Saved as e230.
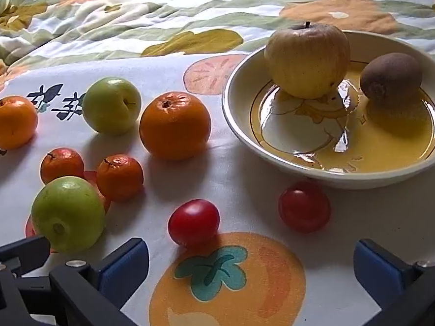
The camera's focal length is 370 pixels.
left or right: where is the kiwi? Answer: right
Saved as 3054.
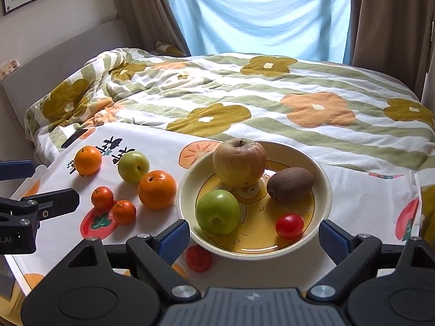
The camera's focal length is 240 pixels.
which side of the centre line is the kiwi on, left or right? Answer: right
